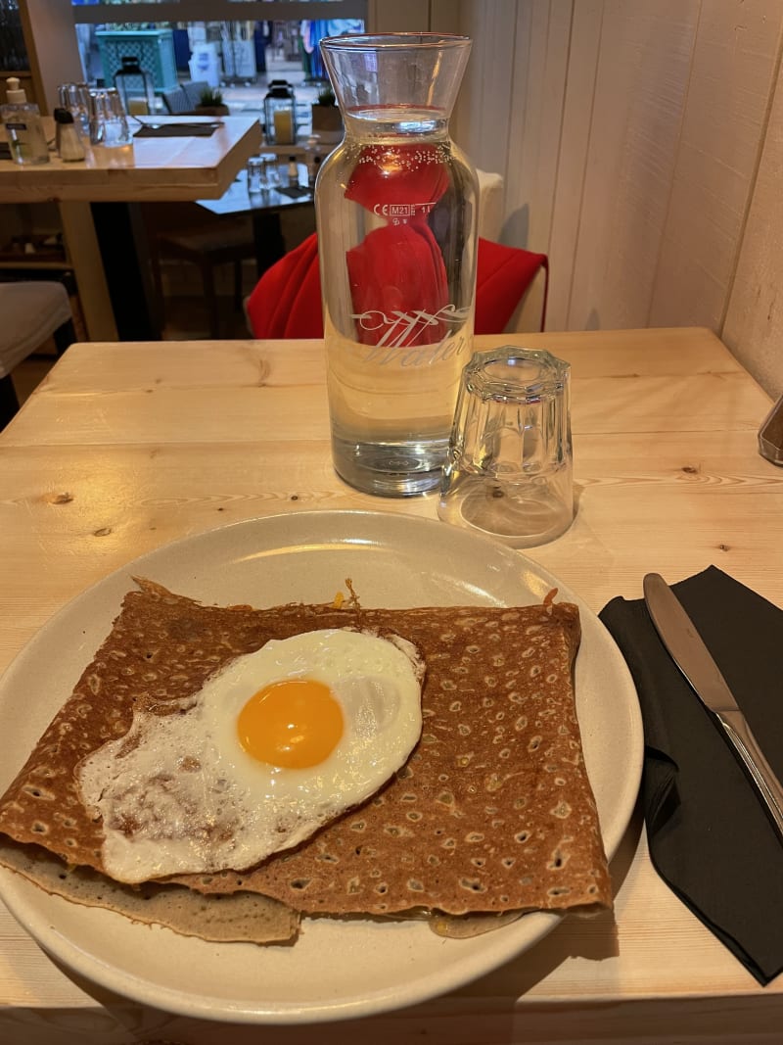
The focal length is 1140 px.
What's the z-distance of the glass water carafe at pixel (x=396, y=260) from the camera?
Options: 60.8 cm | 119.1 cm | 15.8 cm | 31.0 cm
60.8 cm
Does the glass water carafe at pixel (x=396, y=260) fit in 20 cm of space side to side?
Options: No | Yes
Yes
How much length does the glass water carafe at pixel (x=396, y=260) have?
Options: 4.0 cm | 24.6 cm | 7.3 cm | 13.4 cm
24.6 cm
